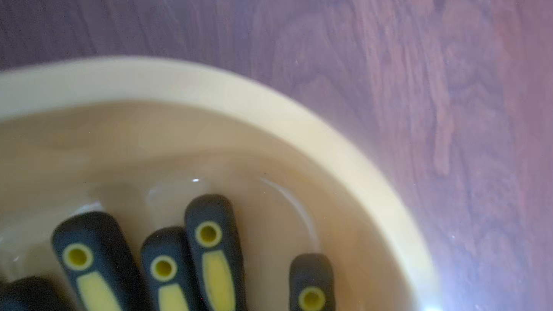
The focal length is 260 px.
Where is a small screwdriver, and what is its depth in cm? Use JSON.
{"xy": [212, 235], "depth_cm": 8.7}
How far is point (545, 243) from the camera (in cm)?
11.8
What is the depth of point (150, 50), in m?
0.096
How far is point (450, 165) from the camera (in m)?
0.111
